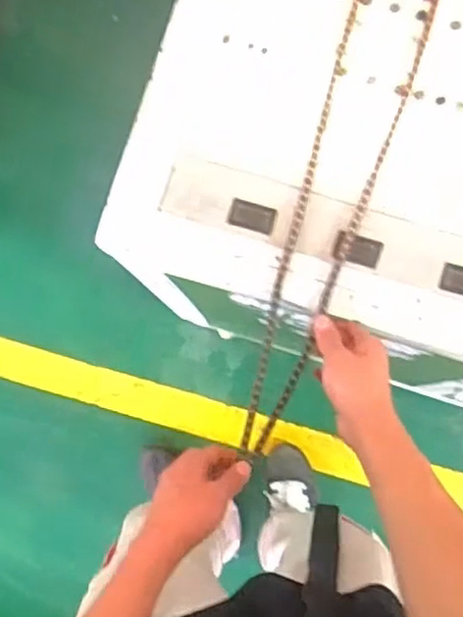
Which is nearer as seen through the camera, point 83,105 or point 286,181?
point 286,181

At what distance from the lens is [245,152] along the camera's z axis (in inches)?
28.69

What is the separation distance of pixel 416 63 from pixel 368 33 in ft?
0.20

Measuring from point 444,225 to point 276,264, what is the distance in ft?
0.59

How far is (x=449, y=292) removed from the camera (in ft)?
2.27

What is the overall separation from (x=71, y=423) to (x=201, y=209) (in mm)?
998

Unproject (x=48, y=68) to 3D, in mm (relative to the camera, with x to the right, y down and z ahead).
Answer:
(-475, -623, 1765)

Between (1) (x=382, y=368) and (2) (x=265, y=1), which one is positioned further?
(2) (x=265, y=1)

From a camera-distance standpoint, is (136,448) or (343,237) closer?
(343,237)

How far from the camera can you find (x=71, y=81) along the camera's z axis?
1.77m

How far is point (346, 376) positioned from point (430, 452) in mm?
1073

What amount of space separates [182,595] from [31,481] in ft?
3.37

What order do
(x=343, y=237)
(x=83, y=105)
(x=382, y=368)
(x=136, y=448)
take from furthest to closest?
(x=83, y=105), (x=136, y=448), (x=343, y=237), (x=382, y=368)

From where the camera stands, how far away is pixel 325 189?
71.4 cm

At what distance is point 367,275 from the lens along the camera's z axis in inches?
27.18

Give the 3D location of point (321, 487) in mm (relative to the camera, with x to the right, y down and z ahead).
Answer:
(198, 393, 1465)

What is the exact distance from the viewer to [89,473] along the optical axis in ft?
5.12

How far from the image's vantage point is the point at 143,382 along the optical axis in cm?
158.5

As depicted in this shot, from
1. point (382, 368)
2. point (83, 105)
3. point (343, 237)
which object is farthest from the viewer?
point (83, 105)

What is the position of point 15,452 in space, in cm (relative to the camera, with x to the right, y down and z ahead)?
(-53.4, 35.7, 165.5)

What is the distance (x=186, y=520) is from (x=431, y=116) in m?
0.48

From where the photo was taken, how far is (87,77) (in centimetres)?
176.1

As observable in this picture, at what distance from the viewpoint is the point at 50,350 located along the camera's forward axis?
170.5cm
